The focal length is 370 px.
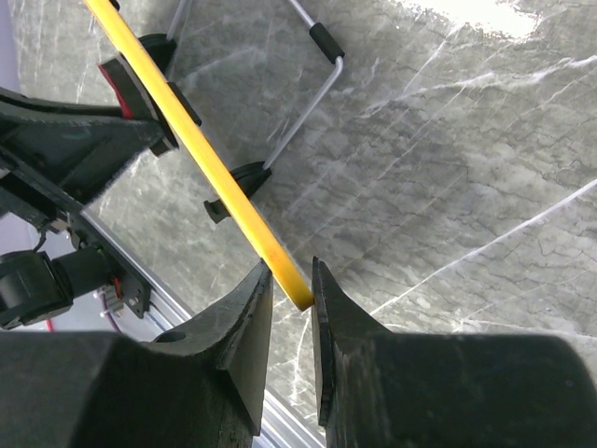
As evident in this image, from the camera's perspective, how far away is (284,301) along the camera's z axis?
0.110 meters

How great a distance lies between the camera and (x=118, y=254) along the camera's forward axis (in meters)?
0.518

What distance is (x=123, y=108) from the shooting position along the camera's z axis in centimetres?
25.1

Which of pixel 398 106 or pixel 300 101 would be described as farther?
pixel 300 101

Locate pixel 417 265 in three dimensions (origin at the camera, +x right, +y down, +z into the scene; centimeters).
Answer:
(7.6, 3.0, 25.0)

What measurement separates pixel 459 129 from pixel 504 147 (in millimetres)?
26

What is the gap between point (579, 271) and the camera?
0.194 metres

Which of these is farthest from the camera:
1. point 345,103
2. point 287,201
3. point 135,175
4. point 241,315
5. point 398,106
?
point 135,175

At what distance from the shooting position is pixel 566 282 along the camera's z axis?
199 mm

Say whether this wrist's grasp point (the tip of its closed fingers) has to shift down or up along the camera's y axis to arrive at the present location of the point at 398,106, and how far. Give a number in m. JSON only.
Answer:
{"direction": "up", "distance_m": 0.090}

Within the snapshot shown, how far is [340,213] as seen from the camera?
0.274 m

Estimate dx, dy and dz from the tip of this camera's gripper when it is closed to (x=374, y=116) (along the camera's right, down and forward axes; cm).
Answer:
(5.0, -8.7, 8.7)

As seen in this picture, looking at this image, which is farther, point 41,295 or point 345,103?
point 41,295

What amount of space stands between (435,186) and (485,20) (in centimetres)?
9.2

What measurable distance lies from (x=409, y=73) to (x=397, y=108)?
0.021 meters

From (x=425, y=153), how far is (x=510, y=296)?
0.100m

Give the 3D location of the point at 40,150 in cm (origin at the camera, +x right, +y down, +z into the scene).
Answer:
(-16.6, -4.5, 22.7)

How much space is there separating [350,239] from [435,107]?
110 mm

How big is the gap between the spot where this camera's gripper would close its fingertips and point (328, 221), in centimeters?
13.7

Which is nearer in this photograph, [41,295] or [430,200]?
[430,200]

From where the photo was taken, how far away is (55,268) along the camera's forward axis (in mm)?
474

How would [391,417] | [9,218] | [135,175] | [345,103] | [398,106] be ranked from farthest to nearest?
[9,218]
[135,175]
[345,103]
[398,106]
[391,417]

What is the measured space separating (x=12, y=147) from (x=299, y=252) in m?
0.207

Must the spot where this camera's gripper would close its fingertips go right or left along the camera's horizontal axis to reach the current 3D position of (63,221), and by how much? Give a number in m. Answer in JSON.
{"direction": "left", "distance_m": 0.154}

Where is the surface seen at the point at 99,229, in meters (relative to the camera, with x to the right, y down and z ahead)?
(-0.305, 0.010, 0.537)

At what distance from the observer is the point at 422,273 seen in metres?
0.249

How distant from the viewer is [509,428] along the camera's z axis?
2.9cm
